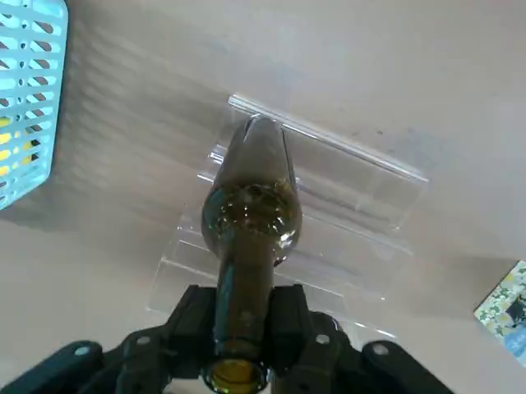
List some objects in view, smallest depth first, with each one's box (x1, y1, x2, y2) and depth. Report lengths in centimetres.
light blue plastic basket: [0, 0, 67, 209]; 32.8 cm
yellow object: [0, 133, 12, 144]; 33.1 cm
clear acrylic rack: [149, 95, 429, 322]; 46.8 cm
floral patterned box: [474, 261, 526, 367]; 50.0 cm

